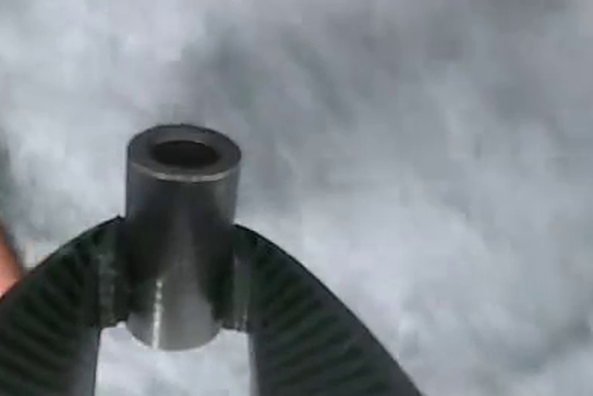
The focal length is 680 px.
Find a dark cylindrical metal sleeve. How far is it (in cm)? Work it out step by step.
Position in the image: (179, 311)
Opposite edges: (173, 350), (185, 126)
Size in the image = sqrt((185 - 173)**2 + (350 - 126)**2) = 224 px
Actual size ~ 3.9 cm
Distance from the camera = focal length * actual size / size in the image = 680 * 3.9 / 224 = 11.8 cm
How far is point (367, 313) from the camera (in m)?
0.155
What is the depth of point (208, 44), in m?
0.131
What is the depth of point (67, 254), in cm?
11.3
